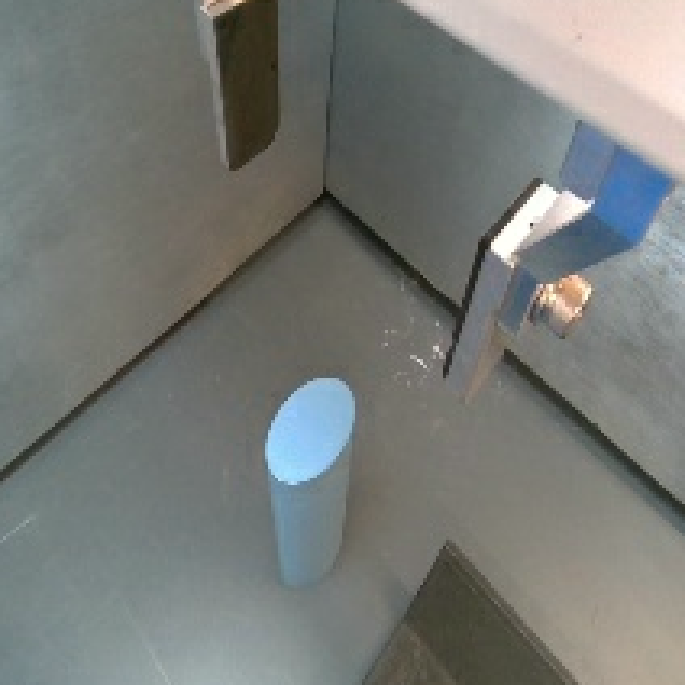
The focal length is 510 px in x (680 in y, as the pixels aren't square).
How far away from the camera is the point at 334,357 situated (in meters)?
0.346

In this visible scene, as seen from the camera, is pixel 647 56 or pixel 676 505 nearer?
pixel 647 56

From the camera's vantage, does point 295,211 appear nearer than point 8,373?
No

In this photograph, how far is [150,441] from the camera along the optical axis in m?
0.310

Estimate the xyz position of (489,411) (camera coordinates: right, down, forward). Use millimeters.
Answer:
(94, 34, 331)

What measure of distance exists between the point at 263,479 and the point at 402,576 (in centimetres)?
9.0

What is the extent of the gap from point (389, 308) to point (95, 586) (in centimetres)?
22.9

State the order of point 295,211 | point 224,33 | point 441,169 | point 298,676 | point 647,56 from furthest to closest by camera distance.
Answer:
1. point 295,211
2. point 441,169
3. point 298,676
4. point 224,33
5. point 647,56

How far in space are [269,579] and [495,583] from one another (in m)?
0.124

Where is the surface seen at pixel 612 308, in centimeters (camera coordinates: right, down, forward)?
(16.4, -1.5, 31.6)

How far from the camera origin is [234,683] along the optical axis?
251 millimetres

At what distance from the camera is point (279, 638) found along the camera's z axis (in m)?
0.261

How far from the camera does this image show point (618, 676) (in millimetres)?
262

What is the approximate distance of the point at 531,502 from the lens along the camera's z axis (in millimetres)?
303

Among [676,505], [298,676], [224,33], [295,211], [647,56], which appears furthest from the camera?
[295,211]

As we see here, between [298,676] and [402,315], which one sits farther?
[402,315]

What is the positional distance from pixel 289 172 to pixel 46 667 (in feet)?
0.947

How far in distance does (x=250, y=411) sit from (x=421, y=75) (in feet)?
0.718

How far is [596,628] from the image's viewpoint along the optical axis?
0.272 meters

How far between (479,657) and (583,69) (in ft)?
0.747

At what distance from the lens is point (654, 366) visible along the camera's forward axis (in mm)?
306

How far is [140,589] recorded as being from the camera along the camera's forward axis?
26.9cm

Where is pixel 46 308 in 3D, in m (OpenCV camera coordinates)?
(-0.181, -0.016, 0.299)
